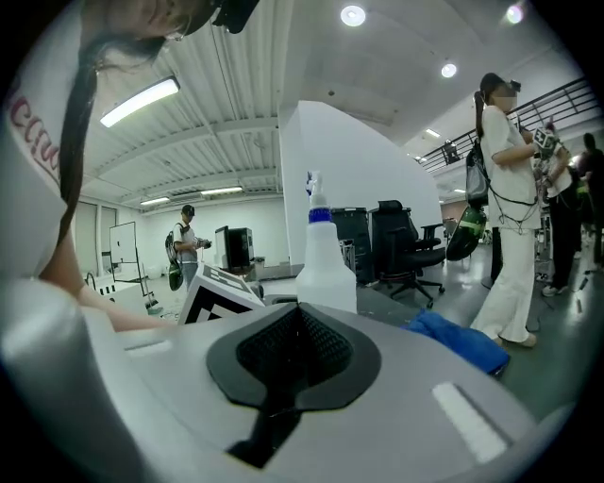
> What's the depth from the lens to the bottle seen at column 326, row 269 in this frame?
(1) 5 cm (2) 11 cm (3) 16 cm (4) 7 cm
3
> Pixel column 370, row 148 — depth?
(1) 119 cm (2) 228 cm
2
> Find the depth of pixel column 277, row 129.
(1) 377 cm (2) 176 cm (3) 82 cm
2
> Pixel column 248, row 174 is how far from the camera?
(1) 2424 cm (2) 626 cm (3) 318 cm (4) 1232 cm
3
